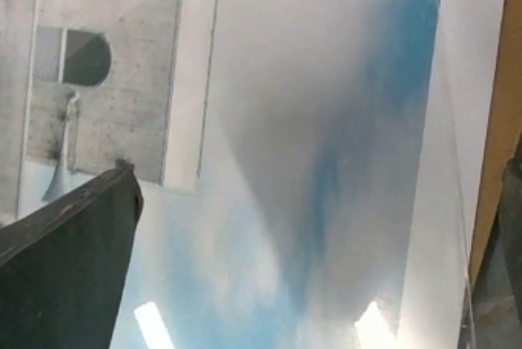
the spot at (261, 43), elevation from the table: 0.0 in
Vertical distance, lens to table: 6.1 in
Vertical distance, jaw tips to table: 0.7 in
